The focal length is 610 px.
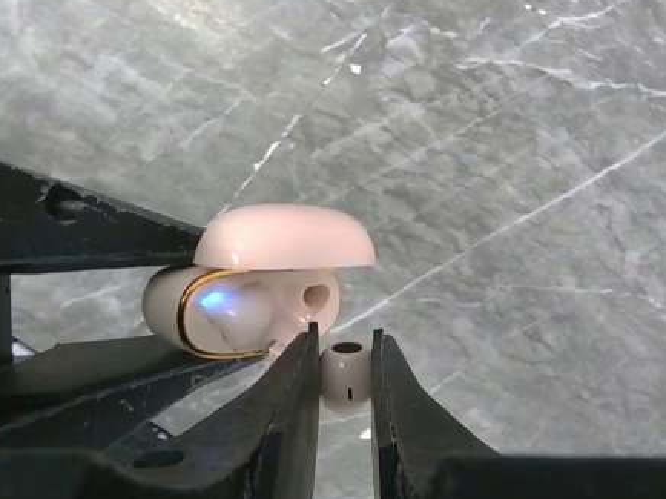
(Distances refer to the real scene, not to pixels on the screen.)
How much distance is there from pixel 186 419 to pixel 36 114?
205mm

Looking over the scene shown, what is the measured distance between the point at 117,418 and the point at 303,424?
2.14 inches

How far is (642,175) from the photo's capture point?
0.423 metres

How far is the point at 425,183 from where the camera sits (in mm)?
396

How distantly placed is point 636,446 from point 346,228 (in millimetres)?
423

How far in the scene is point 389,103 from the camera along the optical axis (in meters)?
0.382

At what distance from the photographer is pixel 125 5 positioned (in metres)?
0.346

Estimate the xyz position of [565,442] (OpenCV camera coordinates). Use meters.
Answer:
(0.180, 0.150, 0.452)

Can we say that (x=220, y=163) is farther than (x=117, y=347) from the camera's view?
Yes

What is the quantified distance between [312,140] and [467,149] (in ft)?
0.337

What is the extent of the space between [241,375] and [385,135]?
0.180 metres

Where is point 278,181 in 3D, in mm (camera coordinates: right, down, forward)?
(-33, -42, 378)

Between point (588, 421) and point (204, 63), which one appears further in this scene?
point (588, 421)

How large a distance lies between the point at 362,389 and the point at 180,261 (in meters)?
0.055

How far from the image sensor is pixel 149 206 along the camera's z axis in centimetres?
36.8

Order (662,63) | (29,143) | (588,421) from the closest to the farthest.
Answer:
(29,143)
(662,63)
(588,421)

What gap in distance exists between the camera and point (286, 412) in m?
0.094

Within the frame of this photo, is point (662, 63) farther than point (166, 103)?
Yes

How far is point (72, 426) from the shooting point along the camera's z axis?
0.419ft

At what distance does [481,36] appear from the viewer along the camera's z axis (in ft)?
1.263

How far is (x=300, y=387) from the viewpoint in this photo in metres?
0.107

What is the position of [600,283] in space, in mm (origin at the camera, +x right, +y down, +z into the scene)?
(197, 25, 433)

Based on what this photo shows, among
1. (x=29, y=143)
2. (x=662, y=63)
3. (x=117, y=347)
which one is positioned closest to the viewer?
(x=117, y=347)
